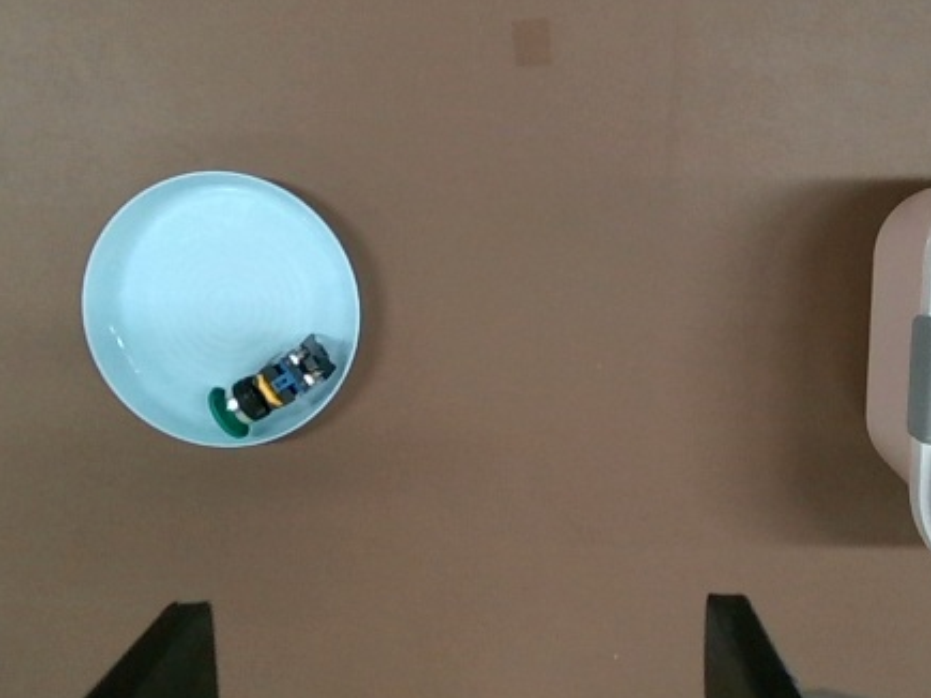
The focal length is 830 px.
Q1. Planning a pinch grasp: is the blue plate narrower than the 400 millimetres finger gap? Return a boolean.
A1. True

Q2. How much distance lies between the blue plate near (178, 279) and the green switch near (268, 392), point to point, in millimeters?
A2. 105 millimetres.

